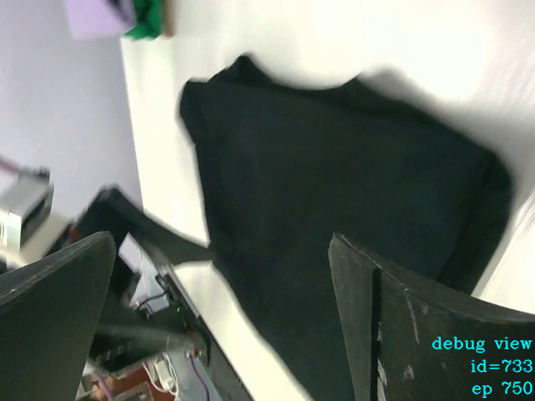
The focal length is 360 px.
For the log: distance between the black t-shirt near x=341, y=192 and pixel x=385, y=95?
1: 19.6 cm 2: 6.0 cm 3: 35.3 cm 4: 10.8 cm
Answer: 2
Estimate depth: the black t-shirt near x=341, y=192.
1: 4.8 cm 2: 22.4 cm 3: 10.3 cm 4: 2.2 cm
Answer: 2
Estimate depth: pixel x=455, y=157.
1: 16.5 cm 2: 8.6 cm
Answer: 1
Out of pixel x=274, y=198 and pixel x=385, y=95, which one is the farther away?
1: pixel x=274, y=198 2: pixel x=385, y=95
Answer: 1
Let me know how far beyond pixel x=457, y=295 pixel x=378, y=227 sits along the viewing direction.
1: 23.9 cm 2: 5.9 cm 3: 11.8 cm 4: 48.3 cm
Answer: 3
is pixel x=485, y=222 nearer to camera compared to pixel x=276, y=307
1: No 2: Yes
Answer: 2
